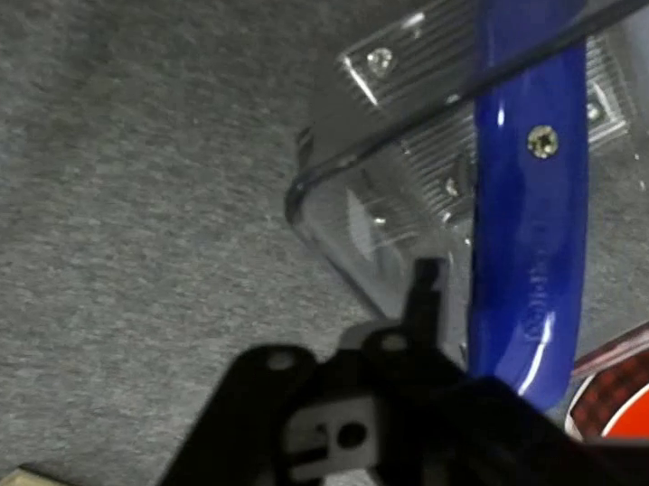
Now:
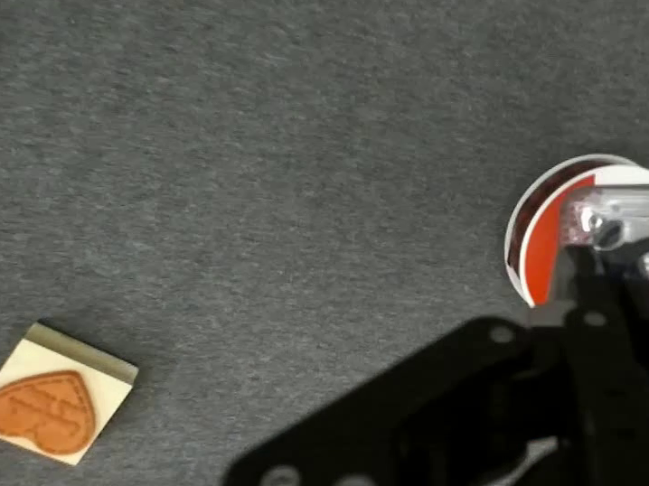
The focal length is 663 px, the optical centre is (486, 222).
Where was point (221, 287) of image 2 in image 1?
hidden
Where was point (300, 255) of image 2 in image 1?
hidden
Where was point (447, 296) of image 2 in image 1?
hidden
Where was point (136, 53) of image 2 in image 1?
[267, 172]
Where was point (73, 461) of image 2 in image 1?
out of view
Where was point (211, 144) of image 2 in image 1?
[319, 281]
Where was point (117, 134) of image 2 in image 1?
[206, 262]
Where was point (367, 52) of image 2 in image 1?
hidden
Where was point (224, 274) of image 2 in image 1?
hidden
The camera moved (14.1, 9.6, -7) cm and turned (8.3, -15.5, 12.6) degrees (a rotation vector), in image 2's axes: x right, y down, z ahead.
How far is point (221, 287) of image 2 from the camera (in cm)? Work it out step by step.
Match in image 1: hidden, so can't triangulate
Estimated depth ≈ 32.9 cm
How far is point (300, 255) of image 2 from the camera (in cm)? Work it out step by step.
Match in image 1: hidden, so can't triangulate
Estimated depth ≈ 33.3 cm
